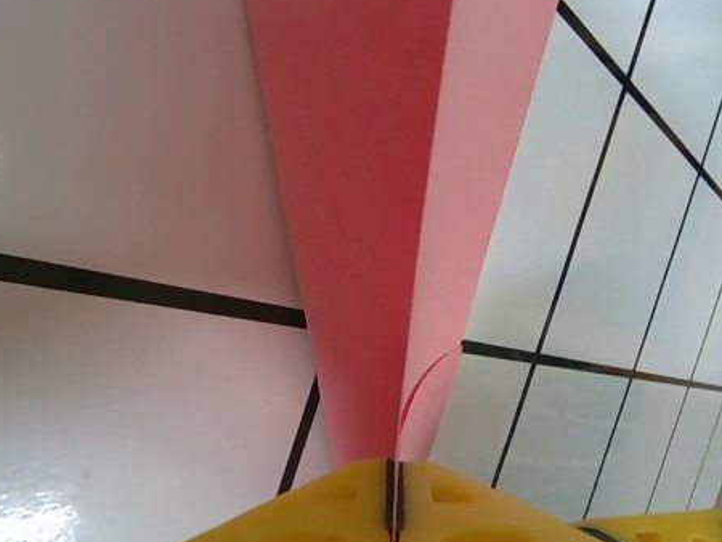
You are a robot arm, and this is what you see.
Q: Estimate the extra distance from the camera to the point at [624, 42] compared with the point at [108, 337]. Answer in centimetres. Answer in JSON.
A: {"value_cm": 9.8}
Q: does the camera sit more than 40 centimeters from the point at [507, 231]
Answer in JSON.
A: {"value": false}
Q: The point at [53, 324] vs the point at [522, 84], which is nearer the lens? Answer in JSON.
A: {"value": "point at [53, 324]"}
